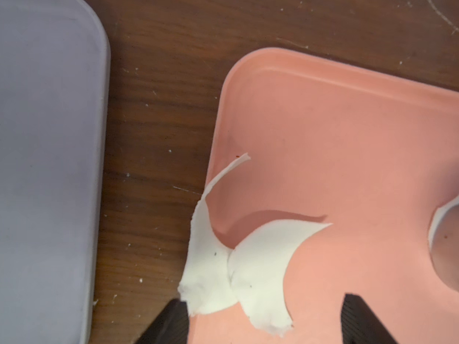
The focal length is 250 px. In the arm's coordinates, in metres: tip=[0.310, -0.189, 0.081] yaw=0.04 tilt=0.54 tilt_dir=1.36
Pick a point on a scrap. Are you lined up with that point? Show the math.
Scrap: pixel (242, 267)
Where the gripper would land: (238, 251)
Offset right in the image ≈ 0.003 m
Offset up in the image ≈ -0.009 m
Image right, in the arm's axes = (cos(yaw), sin(yaw)) = (cos(0.04), sin(0.04)) = (0.999, 0.040)
Image up, in the arm's axes = (-sin(yaw), cos(yaw)) = (-0.040, 0.999)
Move = offset right × image right + offset up × image up = 0.003 × (0.999, 0.040) + (-0.009) × (-0.040, 0.999) = (0.003, -0.009) m
Target = tip + move = (0.310, -0.189) + (0.003, -0.009) = (0.313, -0.198) m
Length of the move = √(0.003² + (-0.009)²) = 0.009 m
Lined up (within 0.02 m)? 0.009 < 0.02, so yes
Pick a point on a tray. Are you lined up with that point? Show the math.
Tray: pixel (358, 154)
Where the gripper would land: (238, 251)
Offset right in the image ≈ 0.086 m
Offset up in the image ≈ 0.059 m
Image right, in the arm's axes = (cos(yaw), sin(yaw)) = (cos(0.04), sin(0.04)) = (0.999, 0.040)
Image up, in the arm's axes = (-sin(yaw), cos(yaw)) = (-0.040, 0.999)
Move = offset right × image right + offset up × image up = 0.086 × (0.999, 0.040) + 0.059 × (-0.040, 0.999) = (0.084, 0.062) m
Target = tip + move = (0.310, -0.189) + (0.084, 0.062) = (0.394, -0.127) m
Length of the move = √(0.084² + 0.062²) = 0.104 m
Lined up (within 0.02 m)? 0.104 ≥ 0.02, so no
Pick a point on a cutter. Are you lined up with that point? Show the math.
Cutter: pixel (458, 245)
Where the gripper would land: (238, 251)
Offset right in the image ≈ 0.144 m
Offset up in the image ≈ 0.001 m
Image right, in the arm's axes = (cos(yaw), sin(yaw)) = (cos(0.04), sin(0.04)) = (0.999, 0.040)
Image up, in the arm's axes = (-sin(yaw), cos(yaw)) = (-0.040, 0.999)
Move = offset right × image right + offset up × image up = 0.144 × (0.999, 0.040) + 0.001 × (-0.040, 0.999) = (0.144, 0.007) m
Target = tip + move = (0.310, -0.189) + (0.144, 0.007) = (0.454, -0.182) m
Length of the move = √(0.144² + 0.007²) = 0.144 m
Lined up (within 0.02 m)? 0.144 ≥ 0.02, so no
